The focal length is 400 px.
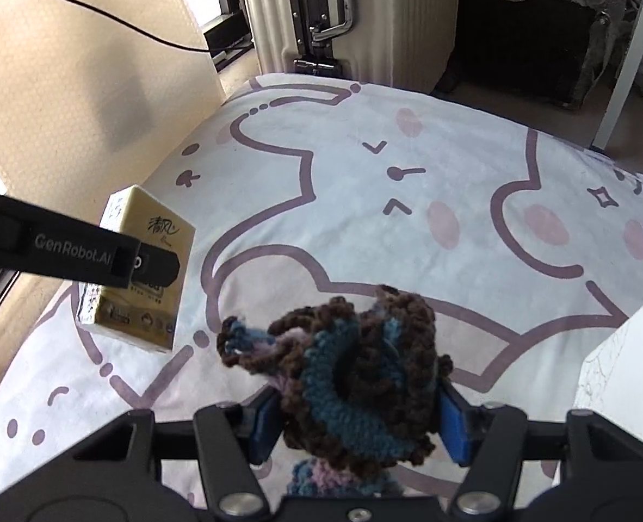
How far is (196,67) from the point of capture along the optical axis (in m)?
0.482

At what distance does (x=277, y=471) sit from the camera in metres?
0.233

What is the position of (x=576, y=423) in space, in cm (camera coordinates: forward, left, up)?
(7.0, -5.5, -3.5)

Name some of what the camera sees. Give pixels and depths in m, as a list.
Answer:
- cloth [409,182]: 0.364 m
- crochet pouch [360,378]: 0.112 m

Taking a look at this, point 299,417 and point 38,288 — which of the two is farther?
point 38,288

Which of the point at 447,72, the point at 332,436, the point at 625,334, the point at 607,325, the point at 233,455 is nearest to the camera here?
the point at 233,455

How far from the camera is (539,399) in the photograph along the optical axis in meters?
0.236

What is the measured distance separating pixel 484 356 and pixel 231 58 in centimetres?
70.5

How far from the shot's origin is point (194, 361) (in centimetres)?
28.7

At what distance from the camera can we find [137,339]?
0.178m

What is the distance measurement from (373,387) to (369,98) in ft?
1.322

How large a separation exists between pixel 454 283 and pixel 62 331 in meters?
0.355

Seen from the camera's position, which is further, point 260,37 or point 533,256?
point 260,37

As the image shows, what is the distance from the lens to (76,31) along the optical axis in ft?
1.046

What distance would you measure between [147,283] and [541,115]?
2.559 ft

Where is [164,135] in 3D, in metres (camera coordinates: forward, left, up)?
(0.469, 0.202, 0.160)

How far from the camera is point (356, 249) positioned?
0.328 m

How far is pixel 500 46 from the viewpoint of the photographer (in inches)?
26.15
